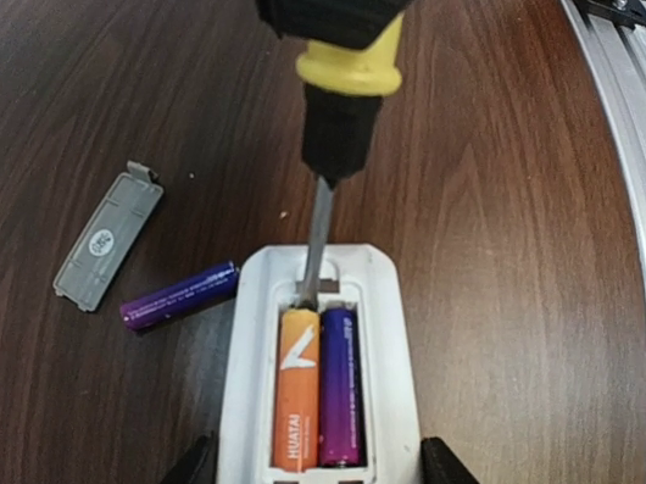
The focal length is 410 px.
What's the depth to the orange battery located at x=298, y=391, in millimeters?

About 91 mm from the camera.

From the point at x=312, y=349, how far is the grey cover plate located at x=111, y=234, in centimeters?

Around 9.7 cm, point to point.

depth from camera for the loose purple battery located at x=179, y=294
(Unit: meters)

The camera is 0.130 m from the loose purple battery located at x=179, y=294.

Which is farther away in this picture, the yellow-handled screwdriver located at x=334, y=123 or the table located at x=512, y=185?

The farther one is the table.

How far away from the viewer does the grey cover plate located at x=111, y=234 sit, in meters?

Around 0.146 m.

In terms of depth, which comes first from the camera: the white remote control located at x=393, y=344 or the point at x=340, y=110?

That would be the point at x=340, y=110.

